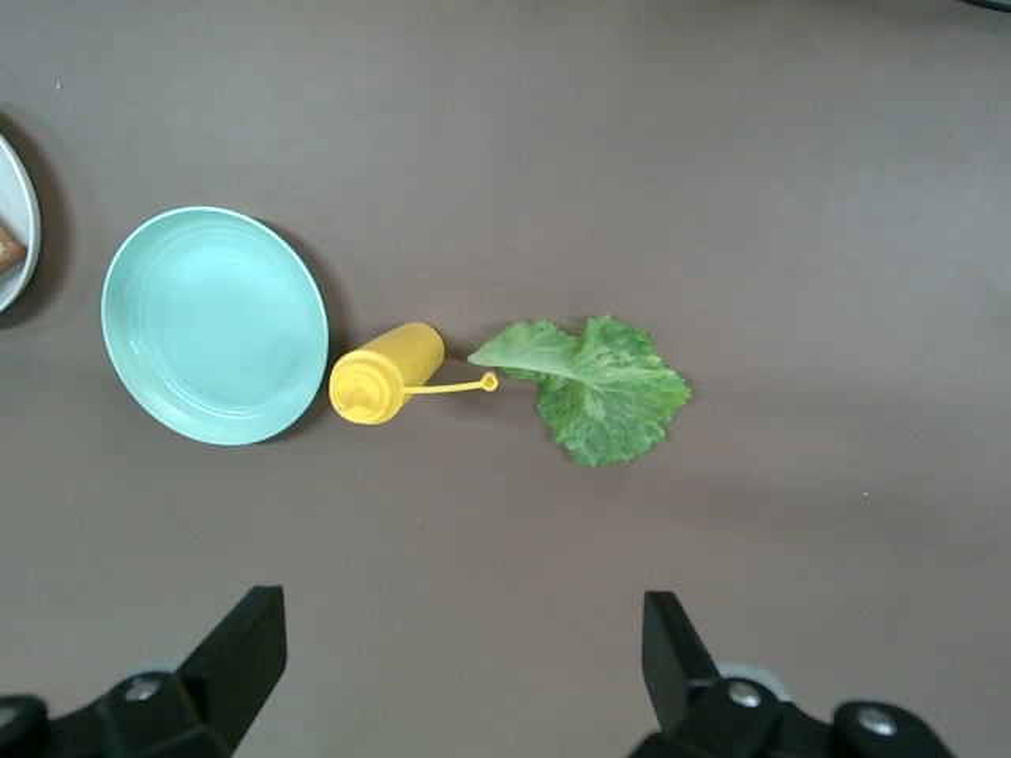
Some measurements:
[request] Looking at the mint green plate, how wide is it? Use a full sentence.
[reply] The real-world width of the mint green plate is close to 0.198 metres.
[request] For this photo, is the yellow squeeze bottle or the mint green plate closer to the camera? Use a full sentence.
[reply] Between the yellow squeeze bottle and the mint green plate, the one closer to the camera is the yellow squeeze bottle.
